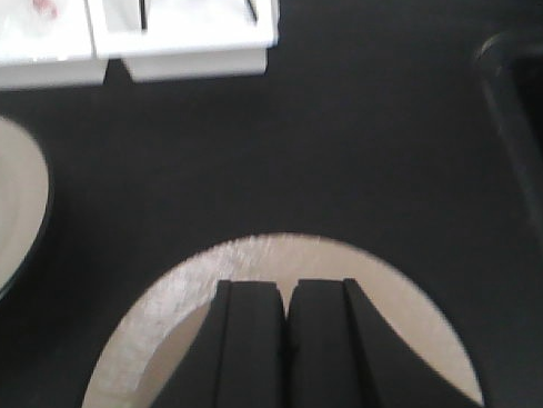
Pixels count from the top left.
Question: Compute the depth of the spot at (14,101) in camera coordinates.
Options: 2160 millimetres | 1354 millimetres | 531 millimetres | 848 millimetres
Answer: 531 millimetres

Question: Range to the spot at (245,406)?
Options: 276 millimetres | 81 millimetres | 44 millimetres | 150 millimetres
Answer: 81 millimetres

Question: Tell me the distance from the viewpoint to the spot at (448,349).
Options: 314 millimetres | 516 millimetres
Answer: 314 millimetres

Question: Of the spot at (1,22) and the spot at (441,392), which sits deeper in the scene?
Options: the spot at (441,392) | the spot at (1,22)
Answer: the spot at (1,22)

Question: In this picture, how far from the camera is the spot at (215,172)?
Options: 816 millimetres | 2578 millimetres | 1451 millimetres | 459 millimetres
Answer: 459 millimetres

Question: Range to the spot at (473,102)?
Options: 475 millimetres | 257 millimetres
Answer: 475 millimetres

